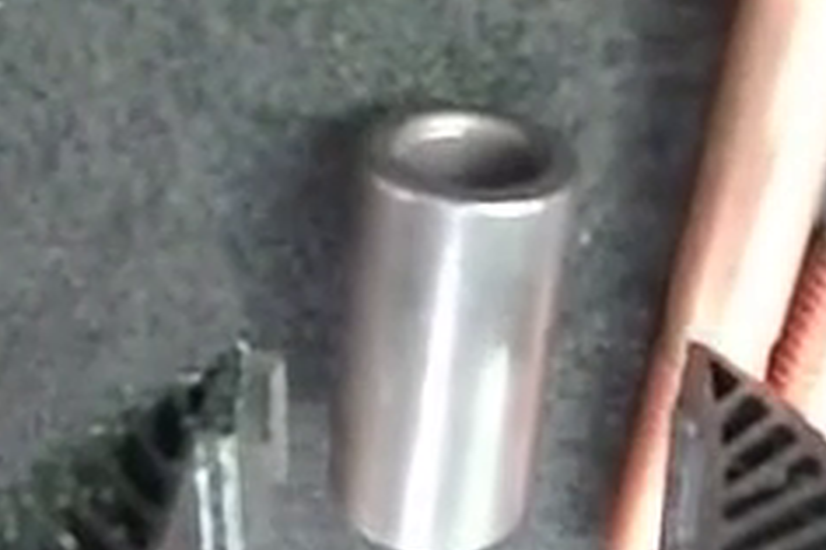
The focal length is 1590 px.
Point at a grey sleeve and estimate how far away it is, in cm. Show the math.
Pixel: (449, 327)
Edges: (347, 319), (548, 347)
Span in pixels = √((548 − 347)² + (347 − 319)²) = 203 px
Physical span ≈ 1.8 cm
Depth = focal length × physical span / span in pixels = 1590 × 1.8 / 203 = 14.1 cm
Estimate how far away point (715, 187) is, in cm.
13.9
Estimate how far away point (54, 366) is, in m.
0.156
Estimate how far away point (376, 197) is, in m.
0.134
